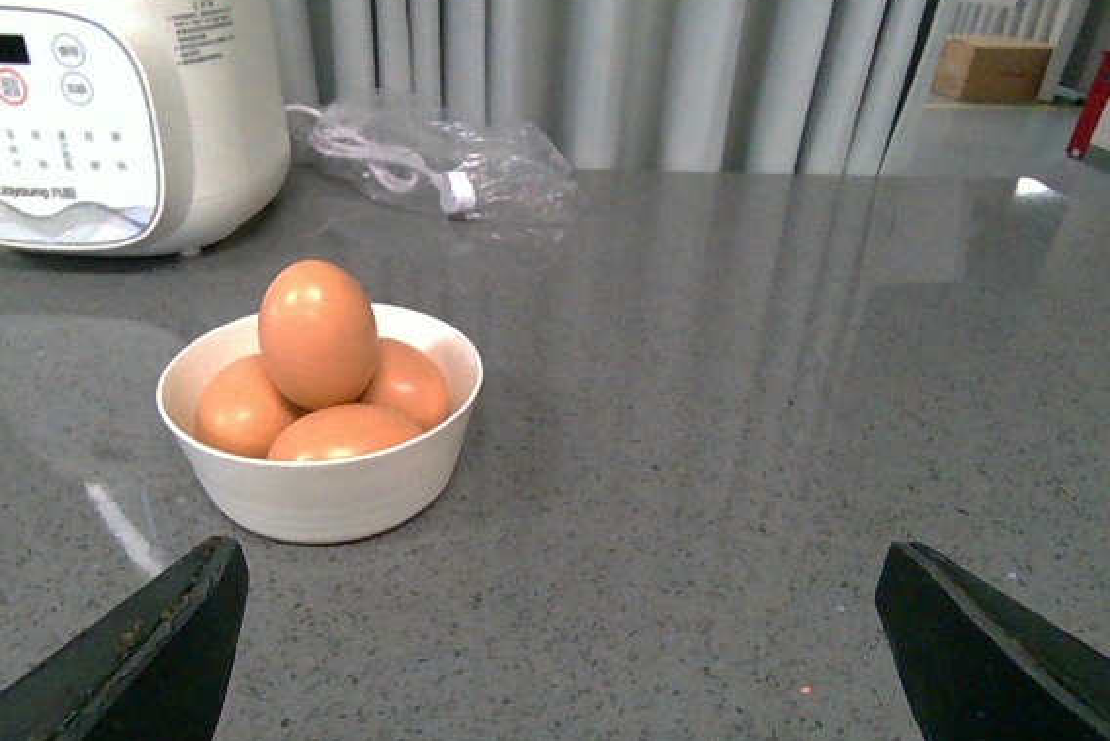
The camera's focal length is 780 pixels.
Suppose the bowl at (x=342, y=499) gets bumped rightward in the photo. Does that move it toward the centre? yes
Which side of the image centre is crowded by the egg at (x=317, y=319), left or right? left
